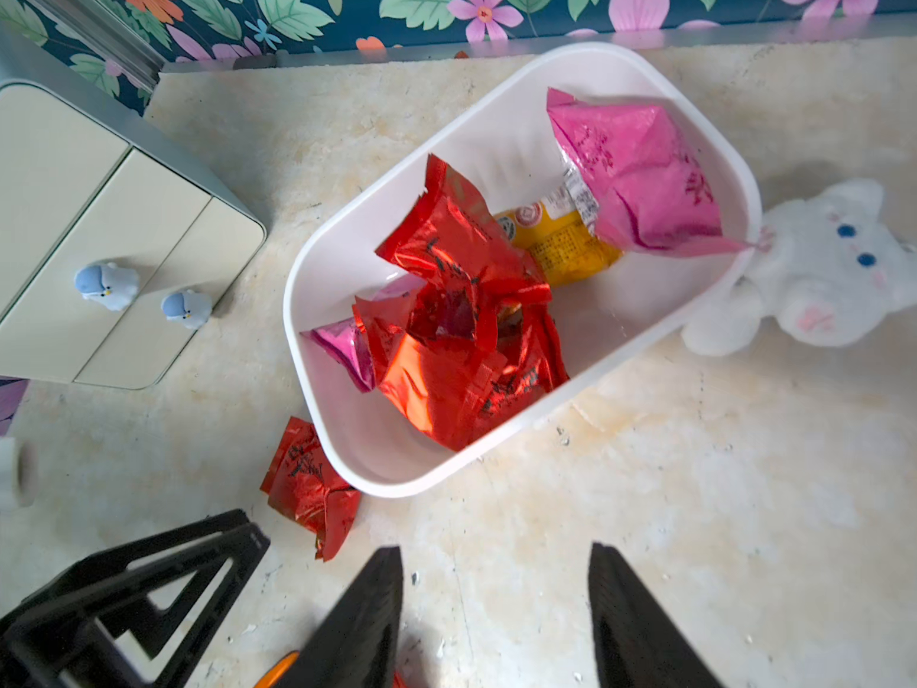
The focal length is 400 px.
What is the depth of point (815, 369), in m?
0.210
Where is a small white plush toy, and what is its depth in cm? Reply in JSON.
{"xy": [833, 273], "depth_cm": 18.2}
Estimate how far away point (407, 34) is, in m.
0.370
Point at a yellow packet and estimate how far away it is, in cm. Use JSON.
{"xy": [545, 229], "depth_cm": 21.6}
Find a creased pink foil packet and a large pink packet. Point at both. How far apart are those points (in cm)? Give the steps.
Creased pink foil packet: pixel (341, 340), depth ~ 22.9 cm
Large pink packet: pixel (628, 151), depth ~ 18.4 cm
Difference across the image ~ 16.9 cm
Depth difference = 22.9 - 18.4 = 4.5 cm
Distance = sqrt(difference across the image**2 + depth difference**2) = sqrt(16.9**2 + 4.5**2) = 17.5 cm
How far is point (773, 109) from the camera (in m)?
0.248
